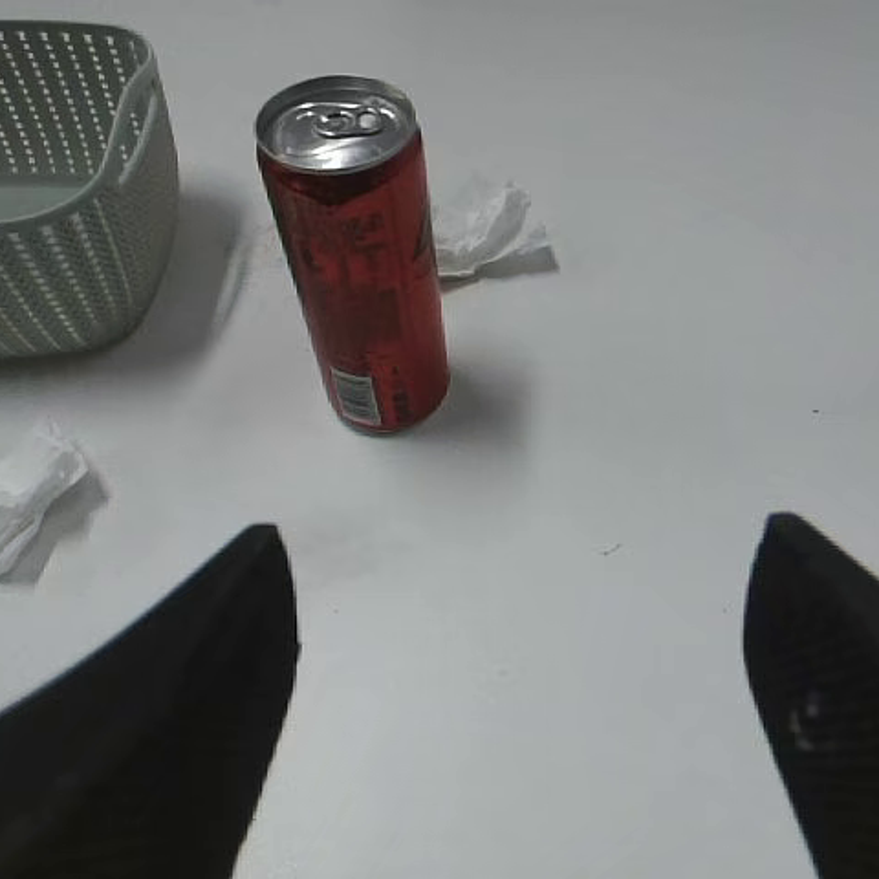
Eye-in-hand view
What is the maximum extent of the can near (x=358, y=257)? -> 14.6cm
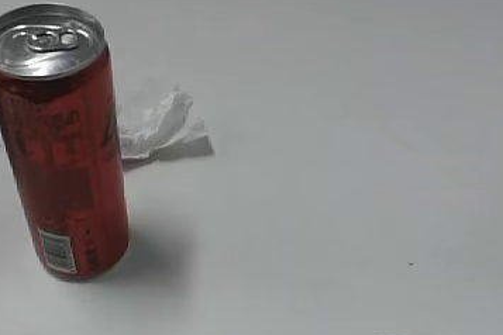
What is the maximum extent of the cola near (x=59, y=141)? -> 14.8cm
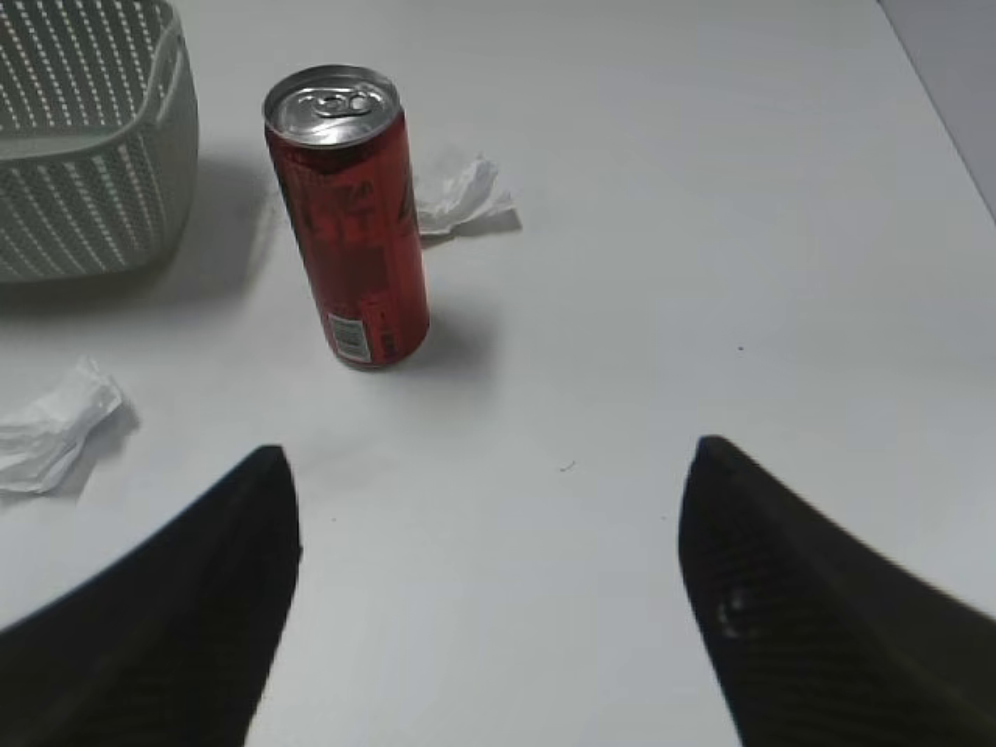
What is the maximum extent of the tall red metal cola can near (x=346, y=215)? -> 14.8cm
